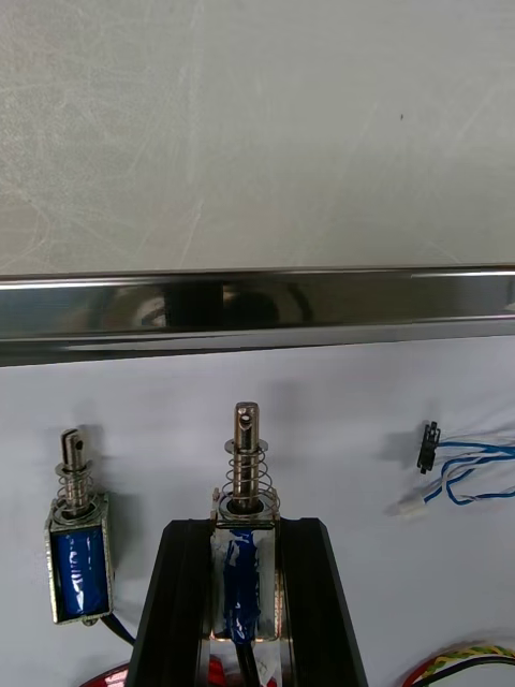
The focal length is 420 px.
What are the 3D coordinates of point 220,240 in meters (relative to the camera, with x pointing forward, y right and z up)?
(0.109, -0.007, 0.024)

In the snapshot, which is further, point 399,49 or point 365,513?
point 365,513

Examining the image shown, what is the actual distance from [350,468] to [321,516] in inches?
0.73

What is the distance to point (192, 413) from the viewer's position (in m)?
0.118

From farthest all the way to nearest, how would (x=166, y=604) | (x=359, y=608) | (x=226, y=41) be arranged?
(x=359, y=608)
(x=226, y=41)
(x=166, y=604)

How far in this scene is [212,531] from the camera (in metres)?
0.093

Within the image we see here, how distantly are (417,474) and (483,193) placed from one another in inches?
3.37

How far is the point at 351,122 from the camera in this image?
0.105 m

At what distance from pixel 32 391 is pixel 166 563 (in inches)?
2.23

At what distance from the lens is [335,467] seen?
12.9 centimetres

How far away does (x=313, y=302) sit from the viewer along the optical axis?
0.086m

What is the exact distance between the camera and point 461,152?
0.363ft

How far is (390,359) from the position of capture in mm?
122

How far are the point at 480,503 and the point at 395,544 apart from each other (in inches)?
1.23

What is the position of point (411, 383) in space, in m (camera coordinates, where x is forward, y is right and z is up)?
(0.125, 0.049, -0.015)

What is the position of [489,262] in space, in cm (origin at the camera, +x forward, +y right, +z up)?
(11.9, 6.9, 2.0)

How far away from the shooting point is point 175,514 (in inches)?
4.95

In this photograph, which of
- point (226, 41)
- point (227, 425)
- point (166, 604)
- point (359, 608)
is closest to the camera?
point (166, 604)

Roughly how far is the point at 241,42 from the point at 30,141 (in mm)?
55

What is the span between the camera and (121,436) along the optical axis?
117mm

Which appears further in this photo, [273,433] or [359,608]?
[359,608]

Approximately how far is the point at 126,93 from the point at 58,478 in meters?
0.102

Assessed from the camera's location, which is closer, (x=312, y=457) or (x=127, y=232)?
(x=127, y=232)
